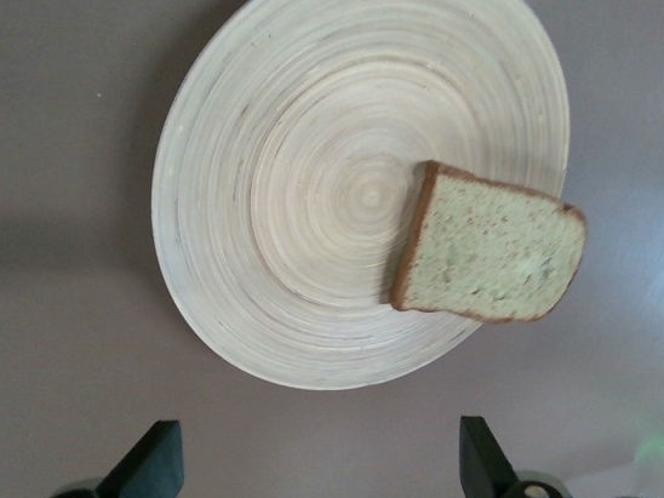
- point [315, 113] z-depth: 29.7cm
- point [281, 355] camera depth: 34.8cm
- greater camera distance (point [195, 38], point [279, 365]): point [279, 365]
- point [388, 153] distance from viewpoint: 33.2cm
